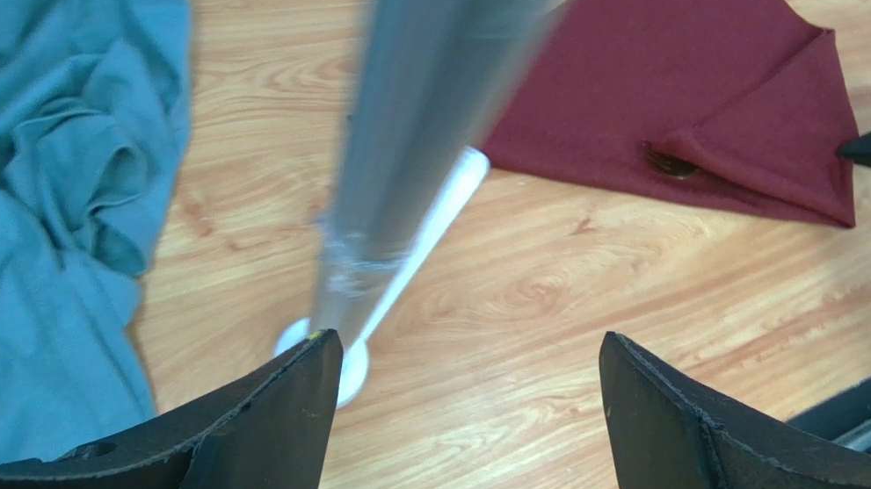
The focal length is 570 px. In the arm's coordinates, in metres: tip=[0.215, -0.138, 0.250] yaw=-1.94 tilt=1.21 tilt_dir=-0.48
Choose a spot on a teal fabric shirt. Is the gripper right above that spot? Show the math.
Teal fabric shirt: pixel (48, 121)
Where the gripper would land: (371, 413)
Error right in the picture ≈ -0.201 m
Error up in the picture ≈ 0.156 m
Picture right, in the arm's axes = (cos(yaw), sin(yaw)) = (cos(-1.94), sin(-1.94)) = (-0.361, -0.933)
Picture up, in the arm's axes = (-sin(yaw), cos(yaw)) = (0.933, -0.361)
Move = error right * picture right + error up * picture up = -0.201 * (-0.361, -0.933) + 0.156 * (0.933, -0.361) = (0.218, 0.131) m
New position = tip + move = (0.215, -0.138) + (0.218, 0.131) = (0.433, -0.007) m
Length of the move = sqrt(0.218^2 + 0.131^2) = 0.254 m
Lined up (within 0.02 m)? 0.254 >= 0.02, so no
